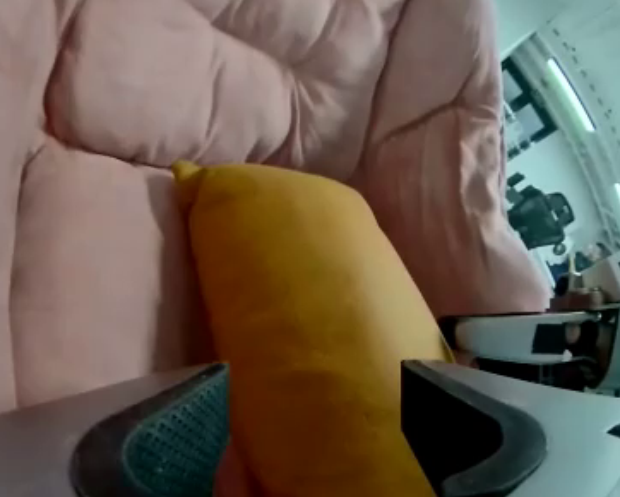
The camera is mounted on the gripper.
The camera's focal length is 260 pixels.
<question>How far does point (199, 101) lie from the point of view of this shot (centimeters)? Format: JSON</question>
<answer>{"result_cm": 19.4}</answer>
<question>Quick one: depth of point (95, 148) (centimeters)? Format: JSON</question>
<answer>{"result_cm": 14.9}</answer>
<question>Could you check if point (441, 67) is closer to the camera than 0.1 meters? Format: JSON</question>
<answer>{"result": false}</answer>
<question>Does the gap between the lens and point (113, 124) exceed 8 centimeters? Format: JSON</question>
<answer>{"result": true}</answer>
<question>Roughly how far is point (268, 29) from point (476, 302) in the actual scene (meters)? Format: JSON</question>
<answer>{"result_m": 0.369}</answer>
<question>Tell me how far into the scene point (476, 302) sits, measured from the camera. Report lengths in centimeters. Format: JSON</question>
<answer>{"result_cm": 25.5}</answer>
